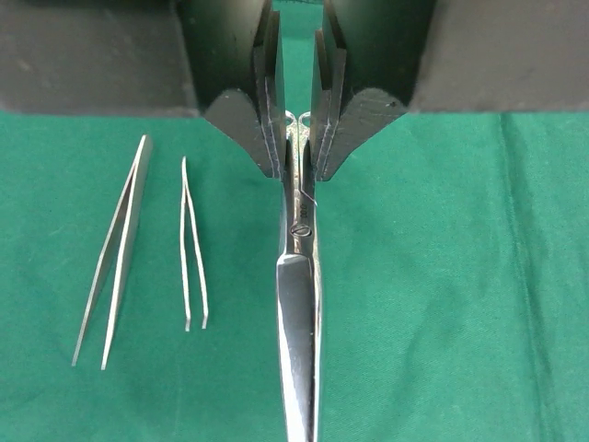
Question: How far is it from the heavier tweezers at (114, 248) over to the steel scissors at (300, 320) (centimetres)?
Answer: 14.0 centimetres

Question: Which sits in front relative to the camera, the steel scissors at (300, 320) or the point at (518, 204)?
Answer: the steel scissors at (300, 320)

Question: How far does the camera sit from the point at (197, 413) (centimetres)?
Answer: 17.1 centimetres

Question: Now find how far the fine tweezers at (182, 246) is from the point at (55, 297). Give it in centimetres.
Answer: 7.5 centimetres

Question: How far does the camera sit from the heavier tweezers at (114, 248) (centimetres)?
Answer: 20.1 centimetres

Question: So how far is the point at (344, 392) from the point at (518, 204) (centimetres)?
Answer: 13.1 centimetres

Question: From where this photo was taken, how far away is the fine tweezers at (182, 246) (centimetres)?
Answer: 19.8 centimetres

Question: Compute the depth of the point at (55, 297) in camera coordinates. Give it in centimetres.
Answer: 19.6 centimetres

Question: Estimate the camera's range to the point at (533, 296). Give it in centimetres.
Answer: 17.4 centimetres

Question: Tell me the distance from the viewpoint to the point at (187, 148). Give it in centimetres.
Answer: 21.9 centimetres

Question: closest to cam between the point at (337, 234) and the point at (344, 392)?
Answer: the point at (344, 392)

